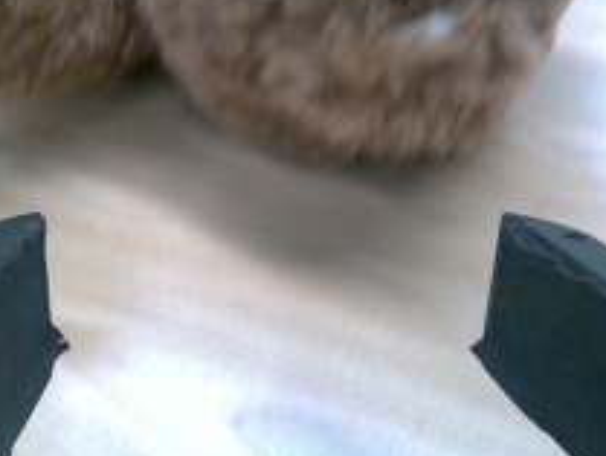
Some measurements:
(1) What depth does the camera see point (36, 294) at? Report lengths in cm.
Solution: 8.7 cm
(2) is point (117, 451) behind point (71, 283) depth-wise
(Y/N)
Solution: N
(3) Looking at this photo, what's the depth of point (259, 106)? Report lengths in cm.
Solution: 16.9 cm
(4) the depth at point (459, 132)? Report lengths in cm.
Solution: 16.9 cm
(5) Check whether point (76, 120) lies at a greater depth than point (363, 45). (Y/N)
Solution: Y
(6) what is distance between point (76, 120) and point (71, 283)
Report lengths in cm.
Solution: 8.0 cm
